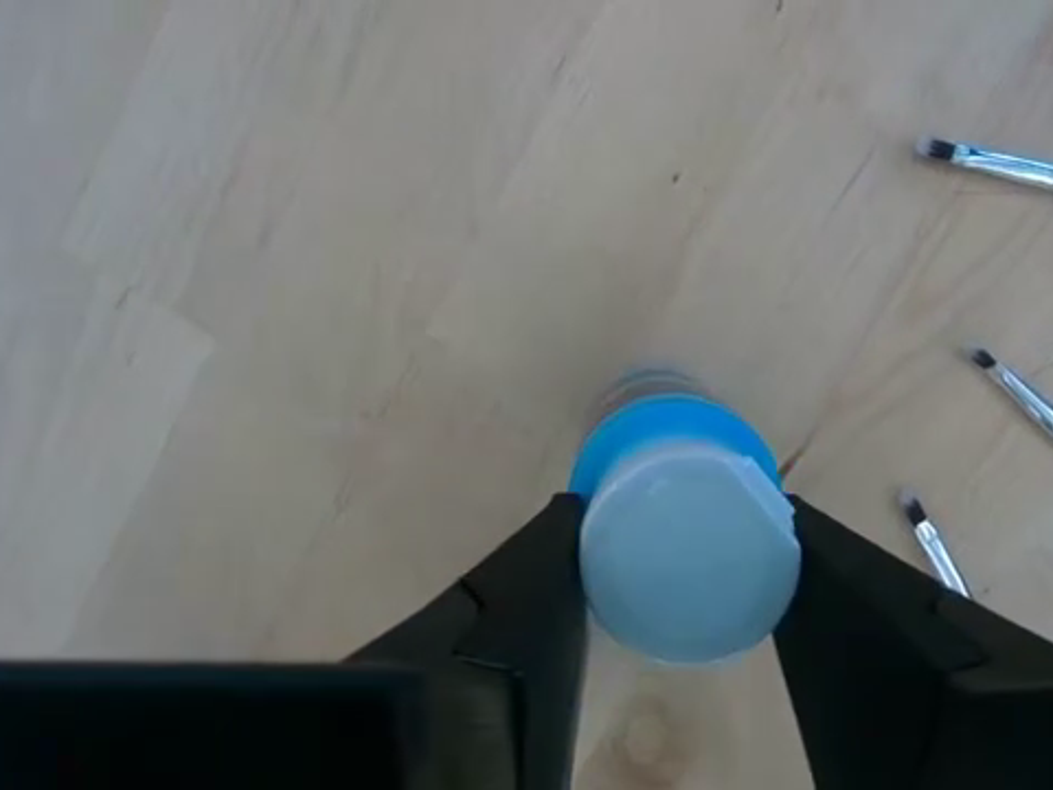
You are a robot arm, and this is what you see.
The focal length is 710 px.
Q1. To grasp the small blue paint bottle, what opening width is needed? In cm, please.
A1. 2.7 centimeters

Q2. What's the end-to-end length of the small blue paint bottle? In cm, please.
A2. 3.9 centimeters

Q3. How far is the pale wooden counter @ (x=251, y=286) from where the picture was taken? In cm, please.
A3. 18.2 centimeters

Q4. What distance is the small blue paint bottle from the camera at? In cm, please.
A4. 8.7 centimeters

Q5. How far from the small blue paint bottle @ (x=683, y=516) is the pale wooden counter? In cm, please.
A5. 14.6 centimeters

